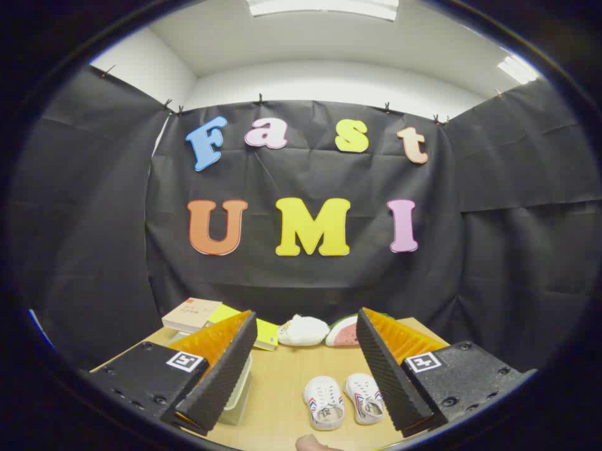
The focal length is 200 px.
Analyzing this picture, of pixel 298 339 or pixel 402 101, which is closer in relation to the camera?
pixel 298 339

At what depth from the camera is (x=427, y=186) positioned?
2.924 ft

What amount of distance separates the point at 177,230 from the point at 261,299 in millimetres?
560

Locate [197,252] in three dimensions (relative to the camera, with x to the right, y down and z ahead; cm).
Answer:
(-50.2, 14.6, 87.5)

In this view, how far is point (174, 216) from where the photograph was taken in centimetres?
86.9

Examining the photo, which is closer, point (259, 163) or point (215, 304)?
point (215, 304)

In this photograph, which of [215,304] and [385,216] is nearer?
[215,304]

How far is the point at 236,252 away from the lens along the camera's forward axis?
885 mm

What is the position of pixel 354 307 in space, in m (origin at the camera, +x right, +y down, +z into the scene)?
(0.253, 0.452, 0.868)

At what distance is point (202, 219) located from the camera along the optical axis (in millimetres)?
891

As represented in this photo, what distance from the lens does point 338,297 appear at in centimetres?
87.0

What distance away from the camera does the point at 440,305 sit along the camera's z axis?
843 millimetres

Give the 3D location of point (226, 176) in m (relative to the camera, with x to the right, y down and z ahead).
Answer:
(-0.364, -0.274, 0.907)

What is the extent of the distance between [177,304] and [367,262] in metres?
1.003

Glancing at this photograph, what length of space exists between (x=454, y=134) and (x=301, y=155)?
3.197 feet

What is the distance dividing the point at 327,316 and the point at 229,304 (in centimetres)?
47.5

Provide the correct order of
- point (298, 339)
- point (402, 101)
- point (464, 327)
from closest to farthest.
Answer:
point (298, 339) → point (464, 327) → point (402, 101)

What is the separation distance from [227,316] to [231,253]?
1.150 ft

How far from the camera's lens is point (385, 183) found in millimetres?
907

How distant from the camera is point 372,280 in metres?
0.875

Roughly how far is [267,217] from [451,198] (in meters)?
0.977

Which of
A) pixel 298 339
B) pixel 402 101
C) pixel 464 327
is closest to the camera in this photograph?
pixel 298 339

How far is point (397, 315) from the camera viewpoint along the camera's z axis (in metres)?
0.865
